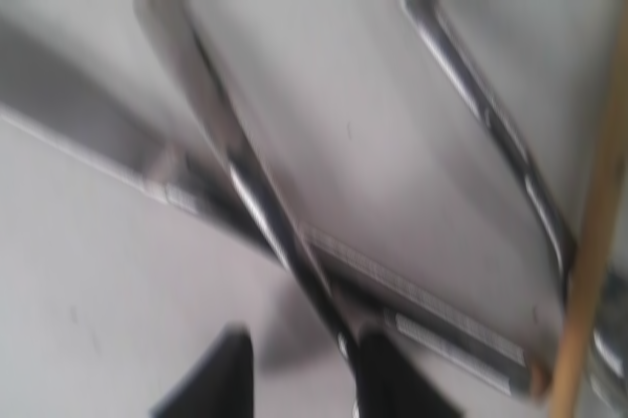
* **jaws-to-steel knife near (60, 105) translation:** Left: 5.6 centimetres, then up: 5.6 centimetres, then forward: 2.0 centimetres.
